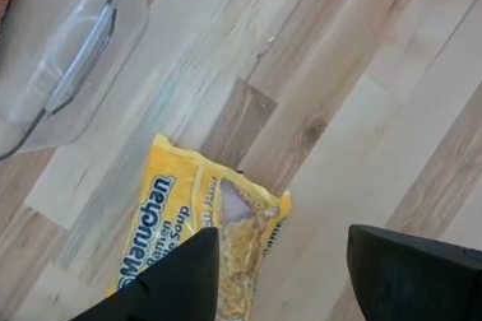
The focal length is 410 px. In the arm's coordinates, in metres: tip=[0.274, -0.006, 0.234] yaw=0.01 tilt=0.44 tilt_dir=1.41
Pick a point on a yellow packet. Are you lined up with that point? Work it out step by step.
Yellow packet: pixel (237, 251)
Spot straight below the gripper: (238, 223)
Offset right in the image ≈ 0.000 m
Offset up in the image ≈ -0.021 m
Image right, in the arm's axes = (cos(yaw), sin(yaw)) = (cos(0.01), sin(0.01)) = (1.000, 0.010)
Image up, in the arm's axes = (-sin(yaw), cos(yaw)) = (-0.010, 1.000)
Move = offset right × image right + offset up × image up = 0.000 × (1.000, 0.010) + (-0.021) × (-0.010, 1.000) = (0.000, -0.021) m
Goal = tip + move = (0.274, -0.006) + (0.000, -0.021) = (0.274, -0.027) m
Length of the move = √(0.000² + (-0.021)²) = 0.021 m
Lined up (within 0.02 m)? 0.021 ≥ 0.02, so no
